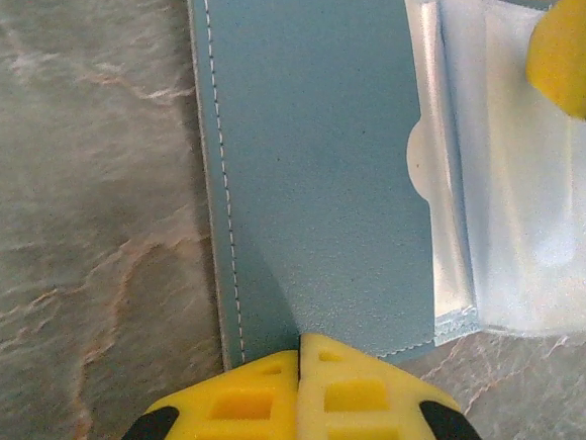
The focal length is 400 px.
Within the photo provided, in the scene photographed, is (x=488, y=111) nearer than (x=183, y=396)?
No

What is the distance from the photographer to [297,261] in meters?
0.10

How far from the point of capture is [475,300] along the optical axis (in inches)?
4.66

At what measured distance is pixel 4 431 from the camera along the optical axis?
73 mm

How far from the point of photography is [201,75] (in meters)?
0.09

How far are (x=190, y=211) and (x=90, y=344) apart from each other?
3.3 cm

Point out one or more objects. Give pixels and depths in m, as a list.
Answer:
- card holder (309, 151): 0.097 m

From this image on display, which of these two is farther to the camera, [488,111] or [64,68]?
[488,111]

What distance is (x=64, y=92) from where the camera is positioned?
0.08 m

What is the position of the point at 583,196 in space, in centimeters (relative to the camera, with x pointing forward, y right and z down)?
(13.7, 10.2, -0.8)

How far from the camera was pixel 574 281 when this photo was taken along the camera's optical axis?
13.3 cm

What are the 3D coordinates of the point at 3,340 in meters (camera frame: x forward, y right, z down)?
(0.073, -0.054, 0.022)

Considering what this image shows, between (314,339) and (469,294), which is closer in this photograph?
(314,339)

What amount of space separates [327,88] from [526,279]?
8.5cm

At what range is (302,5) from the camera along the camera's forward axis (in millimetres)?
97

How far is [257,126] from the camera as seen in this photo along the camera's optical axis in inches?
3.61

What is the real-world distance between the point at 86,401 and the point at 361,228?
7.2 centimetres

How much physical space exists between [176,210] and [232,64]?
0.116 ft
